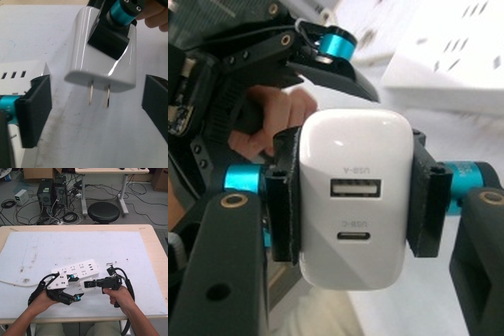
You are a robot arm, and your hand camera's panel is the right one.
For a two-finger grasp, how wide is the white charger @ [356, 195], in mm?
33 millimetres

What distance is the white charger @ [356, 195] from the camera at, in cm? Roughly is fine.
9 centimetres

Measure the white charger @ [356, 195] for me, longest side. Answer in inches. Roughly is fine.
2 inches

